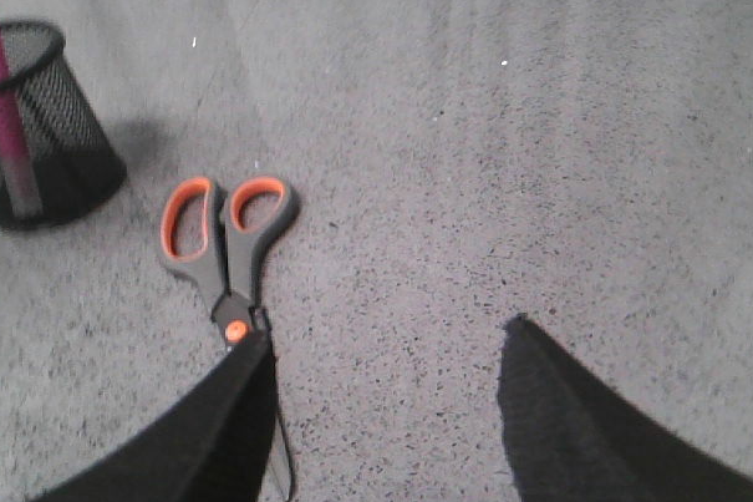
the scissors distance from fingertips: 21.8 centimeters
